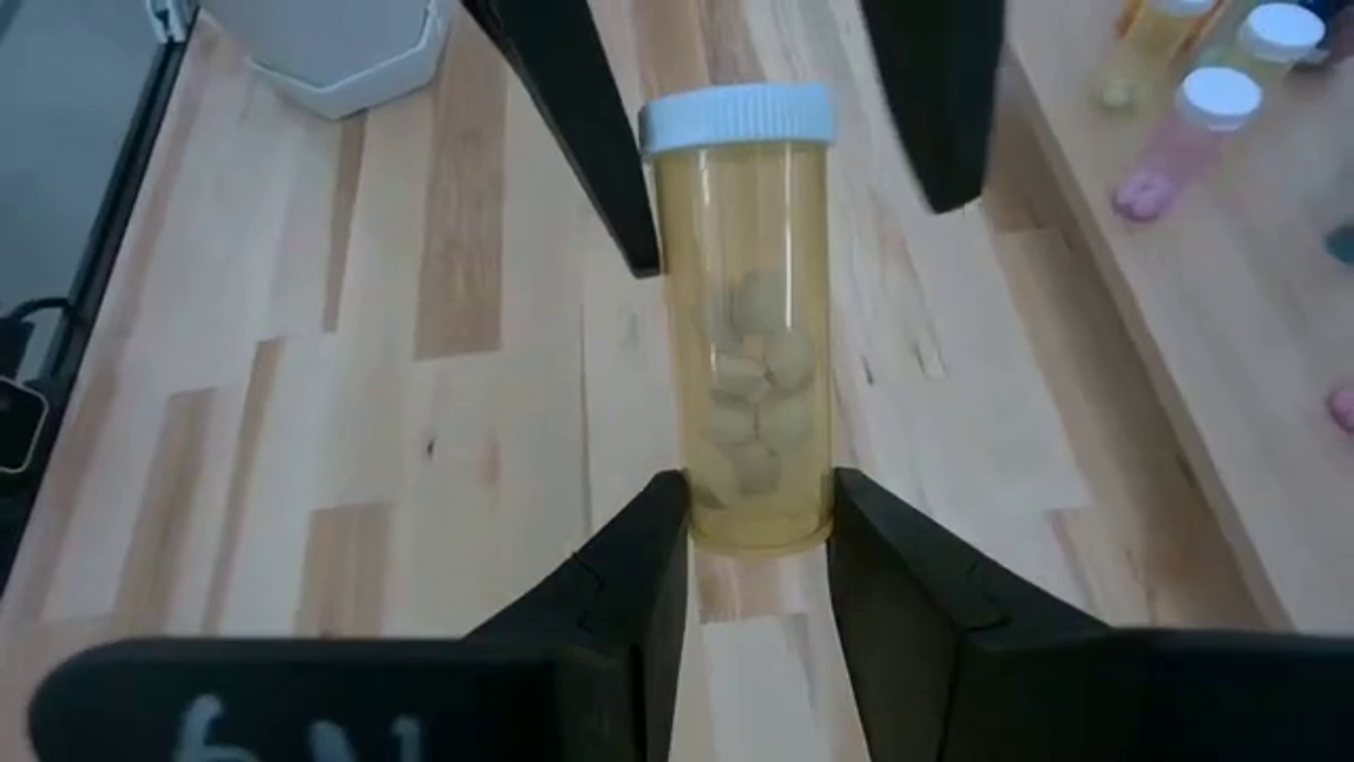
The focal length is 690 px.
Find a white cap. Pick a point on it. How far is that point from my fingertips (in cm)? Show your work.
Where the fingertips would meet: at (753, 503), depth: about 10.9 cm
White cap: at (758, 113), depth: about 8.2 cm
Forward = object depth - fingertip depth = 8.2 - 10.9 = -2.7 cm
Right of the fingertips: about -0.2 cm
Down from the fingertips: about -5.1 cm
Total distance = sqrt(forward^2 + right^2 + down^2) = sqrt((-2.7)^2 + (-0.2)^2 + (-5.1)^2) = 5.8 cm
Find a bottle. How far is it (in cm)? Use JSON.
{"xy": [1219, 98], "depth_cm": 25.6}
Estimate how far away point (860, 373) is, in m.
0.334
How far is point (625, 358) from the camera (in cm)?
34.7
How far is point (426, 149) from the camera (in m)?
0.424
